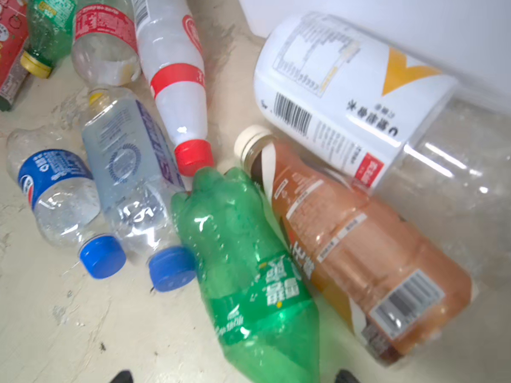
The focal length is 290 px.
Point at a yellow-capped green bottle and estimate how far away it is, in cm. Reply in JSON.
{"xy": [254, 278], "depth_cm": 15.3}
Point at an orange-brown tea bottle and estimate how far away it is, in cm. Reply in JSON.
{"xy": [360, 251], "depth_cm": 13.6}
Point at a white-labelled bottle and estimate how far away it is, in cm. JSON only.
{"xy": [339, 93], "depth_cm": 15.2}
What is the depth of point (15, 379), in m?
0.276
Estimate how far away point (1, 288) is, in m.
0.312
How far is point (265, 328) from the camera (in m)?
0.147
